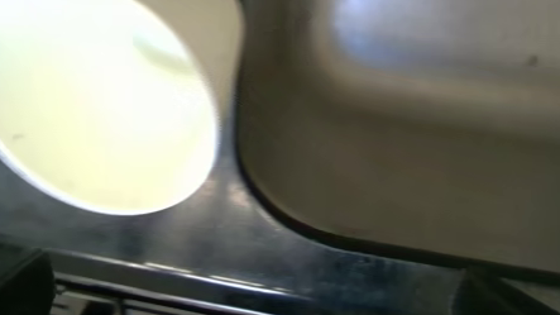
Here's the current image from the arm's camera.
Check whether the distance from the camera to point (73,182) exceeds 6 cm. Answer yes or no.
Yes.
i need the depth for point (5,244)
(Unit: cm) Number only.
28.2
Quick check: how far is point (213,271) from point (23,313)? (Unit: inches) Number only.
7.8
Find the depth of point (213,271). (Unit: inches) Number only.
10.8
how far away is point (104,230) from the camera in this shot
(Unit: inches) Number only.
10.4
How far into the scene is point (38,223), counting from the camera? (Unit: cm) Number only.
26.5
